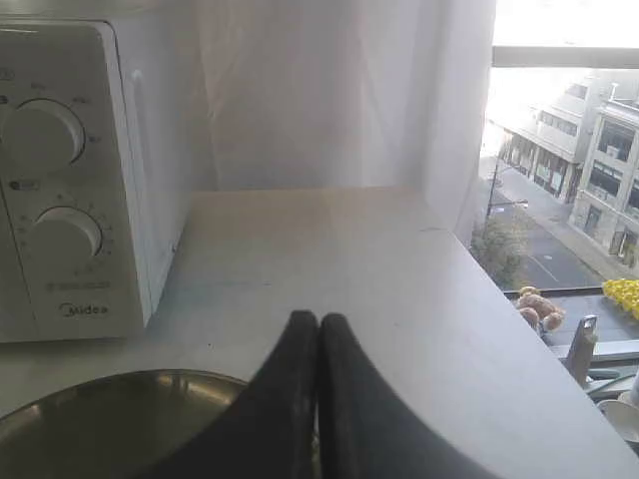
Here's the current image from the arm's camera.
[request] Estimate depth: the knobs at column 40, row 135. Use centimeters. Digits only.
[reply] 32.6
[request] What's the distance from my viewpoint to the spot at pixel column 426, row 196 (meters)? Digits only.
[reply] 0.865
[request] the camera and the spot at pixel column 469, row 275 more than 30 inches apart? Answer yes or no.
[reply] no
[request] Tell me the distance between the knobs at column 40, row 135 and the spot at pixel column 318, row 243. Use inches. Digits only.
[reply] 14.9
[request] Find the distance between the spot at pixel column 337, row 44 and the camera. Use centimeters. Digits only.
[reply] 74.1
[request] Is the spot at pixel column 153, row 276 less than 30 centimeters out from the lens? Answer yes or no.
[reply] no
